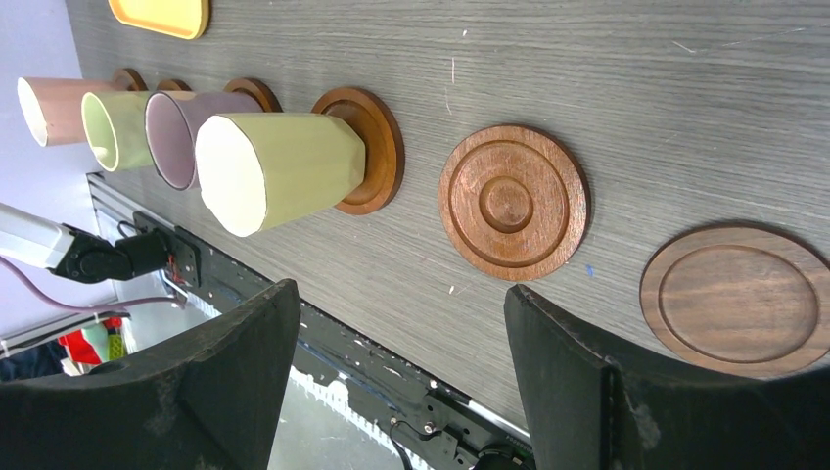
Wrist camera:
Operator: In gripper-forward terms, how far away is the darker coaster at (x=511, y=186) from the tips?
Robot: ~5.1 in
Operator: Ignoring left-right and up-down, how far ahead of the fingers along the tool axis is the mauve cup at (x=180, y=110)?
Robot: ~9.2 in
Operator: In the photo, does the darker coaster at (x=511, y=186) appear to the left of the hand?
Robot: no
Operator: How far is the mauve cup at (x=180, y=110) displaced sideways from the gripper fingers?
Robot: left 7.5 in
